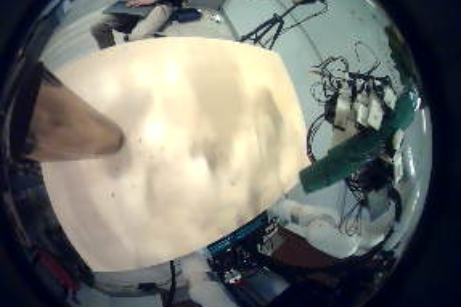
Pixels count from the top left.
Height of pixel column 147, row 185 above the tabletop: 0 mm.
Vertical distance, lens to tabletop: 345 mm.
